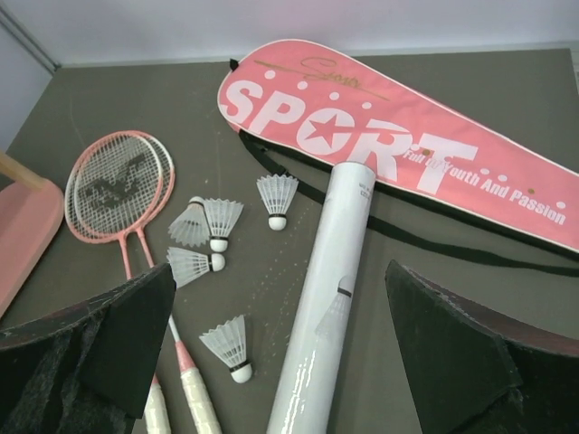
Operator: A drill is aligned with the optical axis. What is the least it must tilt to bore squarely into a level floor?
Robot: ~29 degrees.
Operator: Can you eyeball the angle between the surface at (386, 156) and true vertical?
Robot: ~88 degrees.
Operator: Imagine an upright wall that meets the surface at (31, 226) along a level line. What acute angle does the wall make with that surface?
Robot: ~89 degrees.
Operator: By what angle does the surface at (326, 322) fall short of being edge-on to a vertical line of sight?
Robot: ~69 degrees.
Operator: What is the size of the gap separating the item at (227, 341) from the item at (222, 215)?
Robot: ~4.3 in.
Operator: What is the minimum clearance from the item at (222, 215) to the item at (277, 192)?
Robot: ~1.2 in.
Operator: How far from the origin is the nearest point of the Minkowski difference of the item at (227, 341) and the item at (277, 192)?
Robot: ~5.3 in.
